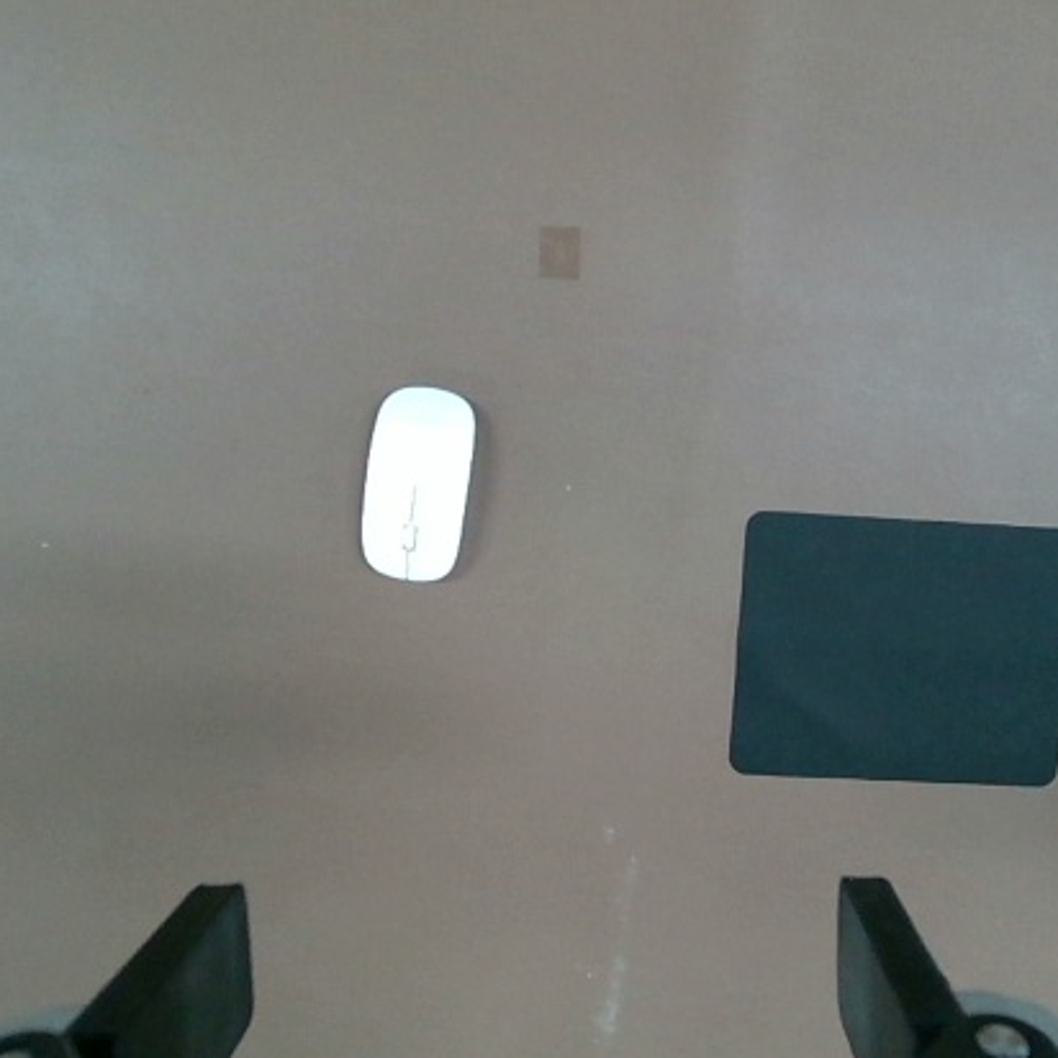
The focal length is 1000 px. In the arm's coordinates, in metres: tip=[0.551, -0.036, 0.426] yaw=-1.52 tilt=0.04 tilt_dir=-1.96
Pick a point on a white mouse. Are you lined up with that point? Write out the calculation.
White mouse: at (417, 478)
Going straight down, the gripper lands at: (570, 551)
Gap right in the picture: about -0.088 m
Gap up in the picture: about 0.046 m
Picture right, in the arm's axes = (cos(yaw), sin(yaw)) = (cos(-1.52), sin(-1.52)) = (0.051, -0.999)
Picture up, in the arm's axes = (-sin(yaw), cos(yaw)) = (0.999, 0.051)
Move = gap right * picture right + gap up * picture up = -0.088 * (0.051, -0.999) + 0.046 * (0.999, 0.051) = (0.041, 0.090) m
Goal = tip + move = (0.551, -0.036) + (0.041, 0.090) = (0.592, 0.054) m
Length of the move = sqrt(0.041^2 + 0.090^2) = 0.099 m
Lined up (within 0.02 m)? 0.099 >= 0.02, so no
